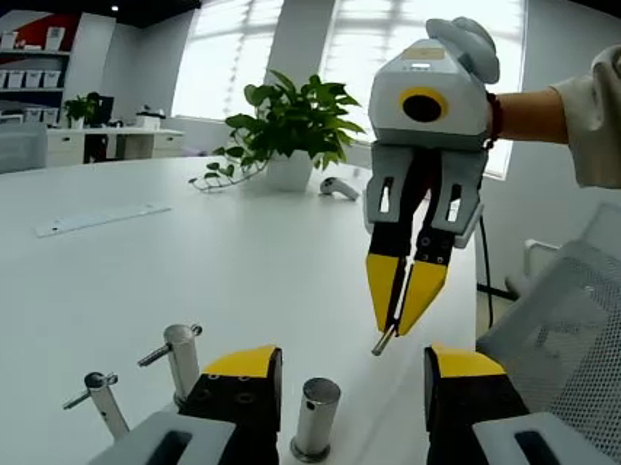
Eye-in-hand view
- How far do you reckon the spot at pixel 218,6 is from the bare upright metal pin near 316,417?
- 178.7 inches
- How far do you reckon the spot at pixel 533,116 is from the spot at pixel 428,265?
- 7.4 inches
- How far do you reckon the spot at pixel 348,22 is from the spot at pixel 224,313?
- 114.6 inches
- How far do you reckon the spot at pixel 498,132 is from the spot at pixel 493,207?
- 85.5 inches
- In this picture, how far from the camera is the spot at pixel 493,207?
- 79.3 inches
